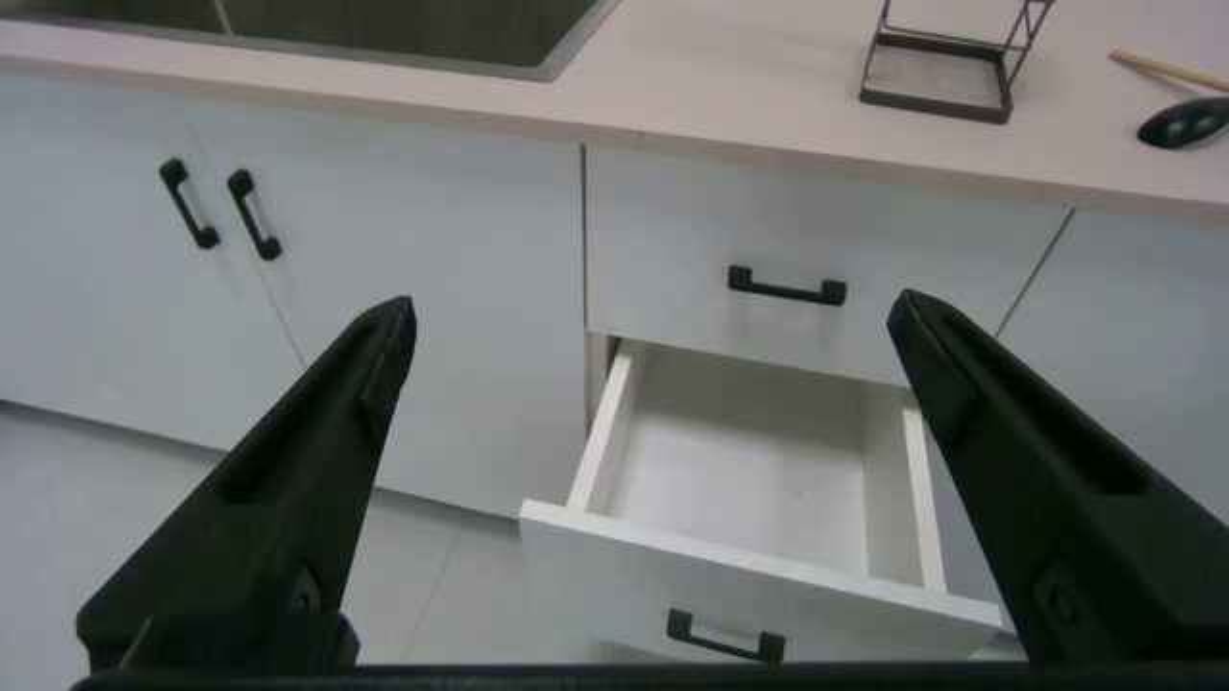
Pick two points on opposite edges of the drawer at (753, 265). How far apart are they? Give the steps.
Real size ≈ 36.9 cm
Edge pixels: (588, 243), (1014, 301)
Size in pixels = sqrt((1014 - 588)^2 + (301 - 243)^2) = 430 px
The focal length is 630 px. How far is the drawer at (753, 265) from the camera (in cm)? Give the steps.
Depth = focal length * real size / size in pixels = 630 * 36.9 / 430 = 54.1 cm
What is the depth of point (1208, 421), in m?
0.56
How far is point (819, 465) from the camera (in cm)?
75.1
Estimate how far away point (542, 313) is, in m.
0.65
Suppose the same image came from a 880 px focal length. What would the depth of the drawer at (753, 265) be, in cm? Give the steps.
Depth = focal length * real size / size in pixels = 880 * 36.9 / 430 = 75.5 cm
